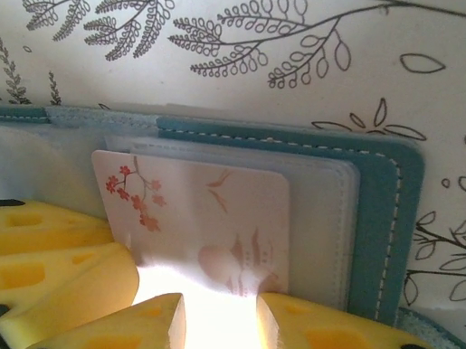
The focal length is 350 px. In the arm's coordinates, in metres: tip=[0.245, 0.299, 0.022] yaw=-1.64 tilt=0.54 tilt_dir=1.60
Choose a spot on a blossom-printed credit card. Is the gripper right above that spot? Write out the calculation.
Blossom-printed credit card: at (212, 222)
Where the gripper would land: (235, 291)
Gap right in the picture ≈ -0.007 m
Gap up in the picture ≈ 0.022 m
Picture right, in the arm's axes = (cos(yaw), sin(yaw)) = (cos(-1.64), sin(-1.64)) = (-0.069, -0.998)
Picture up, in the arm's axes = (-sin(yaw), cos(yaw)) = (0.998, -0.069)
Move = gap right × picture right + gap up × picture up = -0.007 × (-0.069, -0.998) + 0.022 × (0.998, -0.069) = (0.022, 0.005) m
New position = tip + move = (0.245, 0.299) + (0.022, 0.005) = (0.267, 0.304) m
Distance to move = √(0.022² + 0.005²) = 0.023 m
Lined up (within 0.02 m)? 0.023 ≥ 0.02, so no
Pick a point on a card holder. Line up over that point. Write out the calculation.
Card holder: at (24, 151)
Where the gripper would land: (235, 291)
Gap right in the picture ≈ -0.080 m
Gap up in the picture ≈ 0.027 m
Picture right, in the arm's axes = (cos(yaw), sin(yaw)) = (cos(-1.64), sin(-1.64)) = (-0.069, -0.998)
Picture up, in the arm's axes = (-sin(yaw), cos(yaw)) = (0.998, -0.069)
Move = gap right × picture right + gap up × picture up = -0.080 × (-0.069, -0.998) + 0.027 × (0.998, -0.069) = (0.032, 0.078) m
New position = tip + move = (0.245, 0.299) + (0.032, 0.078) = (0.277, 0.377) m
Distance to move = √(0.032² + 0.078²) = 0.084 m
Lined up already (within 0.02 m)? 0.084 ≥ 0.02, so no
